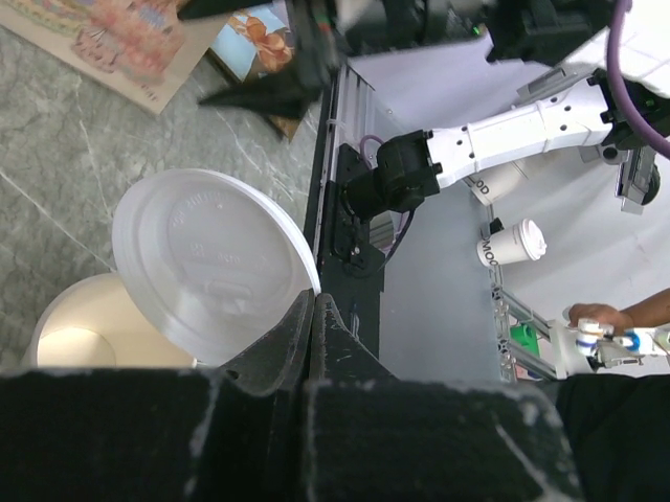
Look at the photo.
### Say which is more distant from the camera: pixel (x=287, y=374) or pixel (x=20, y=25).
pixel (x=20, y=25)

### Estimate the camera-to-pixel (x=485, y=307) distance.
0.859 meters

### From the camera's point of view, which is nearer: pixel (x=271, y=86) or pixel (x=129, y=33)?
pixel (x=271, y=86)

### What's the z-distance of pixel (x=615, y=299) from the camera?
1.660 meters

